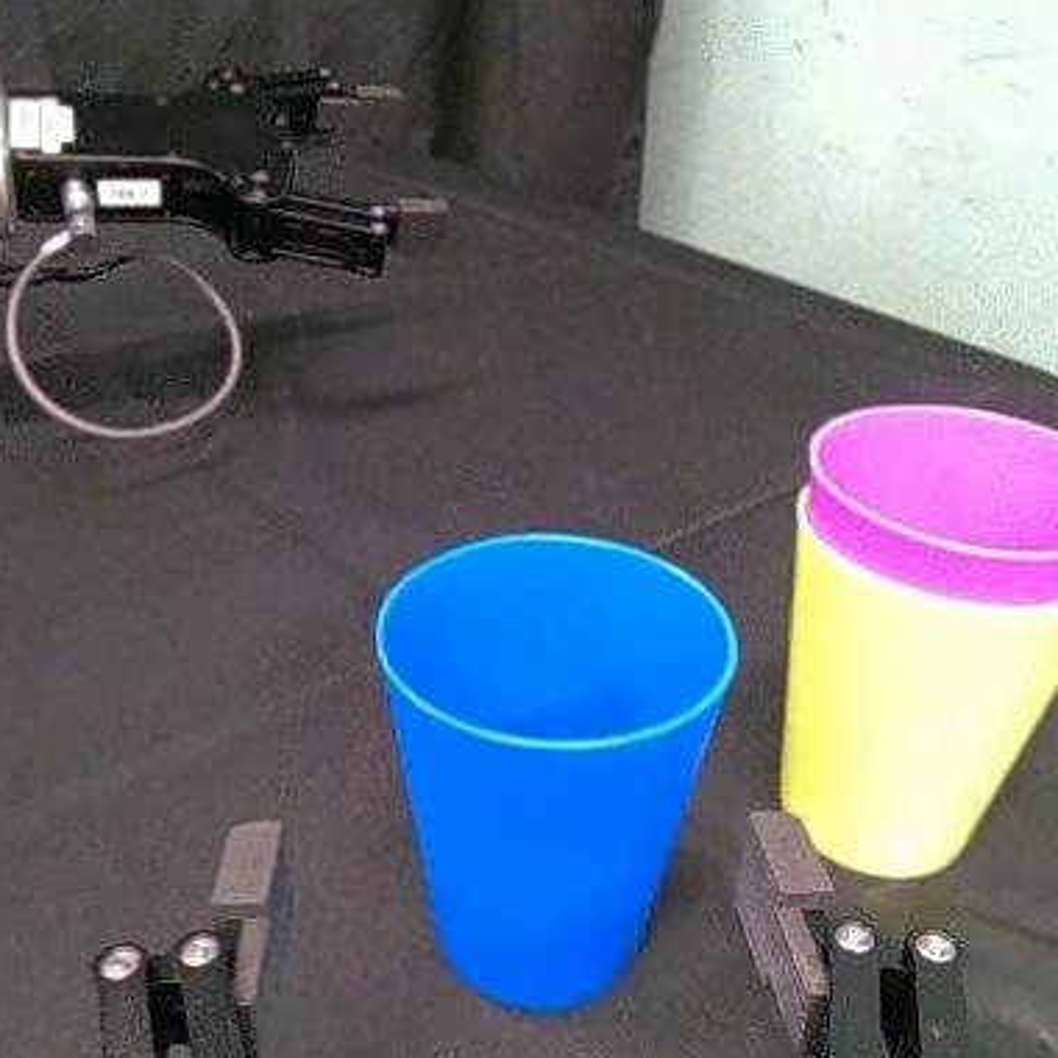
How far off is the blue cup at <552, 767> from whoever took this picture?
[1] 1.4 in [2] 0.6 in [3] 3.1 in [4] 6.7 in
[4] 6.7 in
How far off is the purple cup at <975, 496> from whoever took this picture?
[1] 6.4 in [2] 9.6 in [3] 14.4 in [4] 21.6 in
[2] 9.6 in
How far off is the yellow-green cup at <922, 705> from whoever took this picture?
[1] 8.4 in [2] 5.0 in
[1] 8.4 in
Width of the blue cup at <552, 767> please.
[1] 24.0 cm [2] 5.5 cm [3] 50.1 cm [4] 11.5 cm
[2] 5.5 cm
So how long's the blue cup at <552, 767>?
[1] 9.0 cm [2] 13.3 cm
[1] 9.0 cm
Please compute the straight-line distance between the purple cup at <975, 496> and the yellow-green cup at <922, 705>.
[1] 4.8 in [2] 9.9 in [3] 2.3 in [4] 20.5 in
[3] 2.3 in
